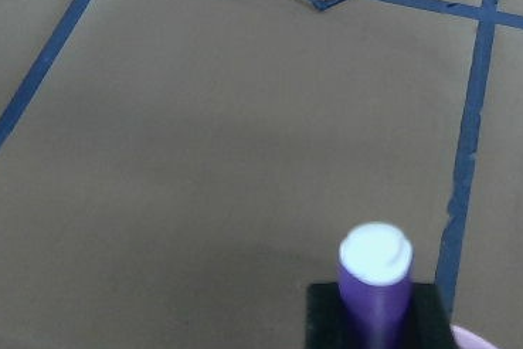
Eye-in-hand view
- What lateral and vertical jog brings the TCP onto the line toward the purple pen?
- left by 2 mm and up by 24 mm
